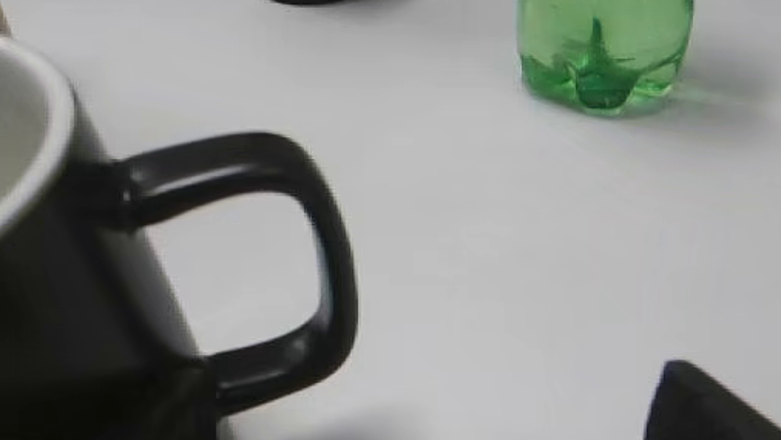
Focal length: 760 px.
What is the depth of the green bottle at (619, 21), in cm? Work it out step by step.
Actual span ≈ 6.0 cm
Endpoints: (517, 17), (692, 24)
Apparent span = √((692 - 517)² + (24 - 17)²) = 175 px
Distance from the camera = focal length · actual span / apparent span = 760 · 6.0 / 175 = 26.1 cm
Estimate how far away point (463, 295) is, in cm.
20.2
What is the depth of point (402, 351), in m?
0.19
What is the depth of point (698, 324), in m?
0.19
